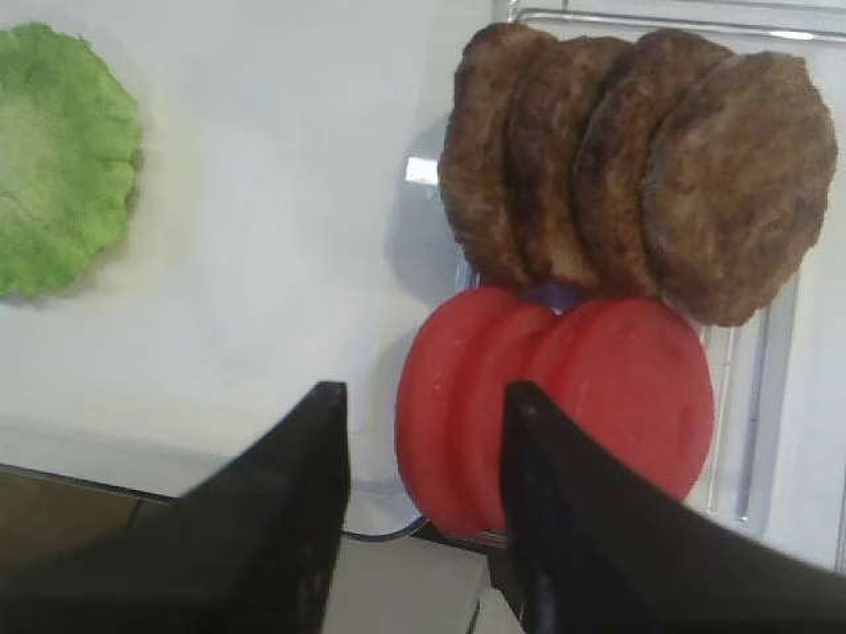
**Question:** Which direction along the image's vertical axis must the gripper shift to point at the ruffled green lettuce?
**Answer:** up

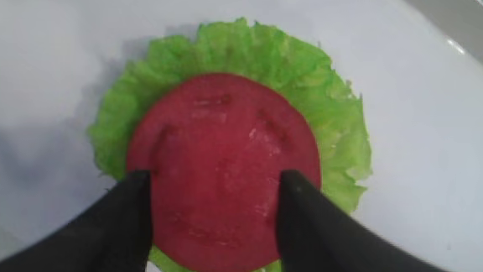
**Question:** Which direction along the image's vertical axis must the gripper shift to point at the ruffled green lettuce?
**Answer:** up

